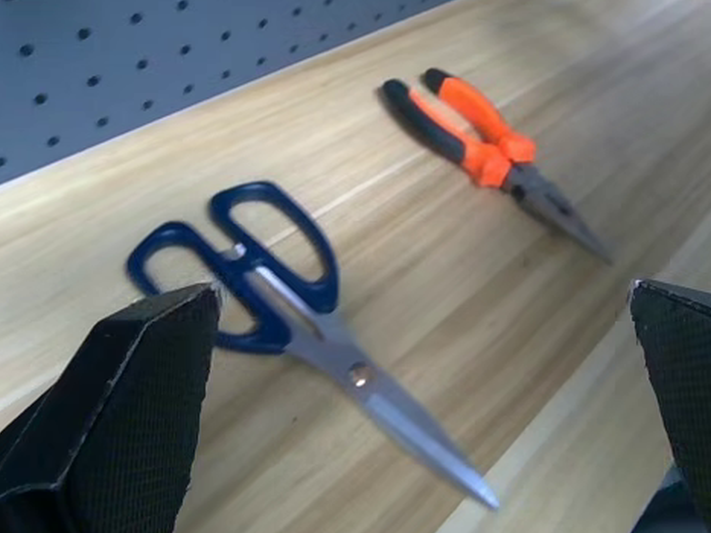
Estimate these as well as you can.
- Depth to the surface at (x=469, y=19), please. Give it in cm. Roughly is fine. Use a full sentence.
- In this image, the depth of the surface at (x=469, y=19) is roughly 42 cm.
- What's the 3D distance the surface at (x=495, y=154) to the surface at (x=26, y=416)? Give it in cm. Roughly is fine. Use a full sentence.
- The Euclidean distance from the surface at (x=495, y=154) to the surface at (x=26, y=416) measures 29 cm.
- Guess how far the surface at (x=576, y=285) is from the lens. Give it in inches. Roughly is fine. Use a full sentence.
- The surface at (x=576, y=285) sits 11 in from the camera.
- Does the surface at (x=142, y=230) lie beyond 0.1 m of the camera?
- yes
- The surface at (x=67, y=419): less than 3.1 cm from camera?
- no
